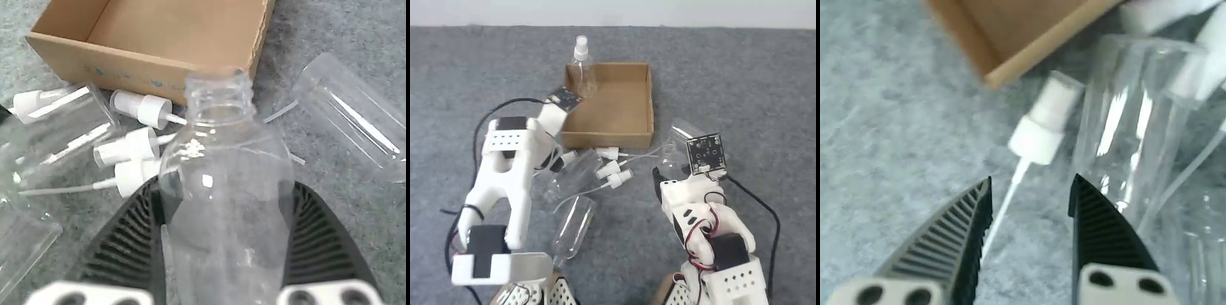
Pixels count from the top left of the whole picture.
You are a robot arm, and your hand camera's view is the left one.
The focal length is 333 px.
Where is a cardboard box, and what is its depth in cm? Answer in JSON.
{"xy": [148, 63], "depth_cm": 21.9}
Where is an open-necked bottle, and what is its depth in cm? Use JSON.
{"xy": [222, 144], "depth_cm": 11.1}
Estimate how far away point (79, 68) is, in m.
0.252
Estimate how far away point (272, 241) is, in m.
0.115
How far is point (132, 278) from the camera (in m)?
0.083
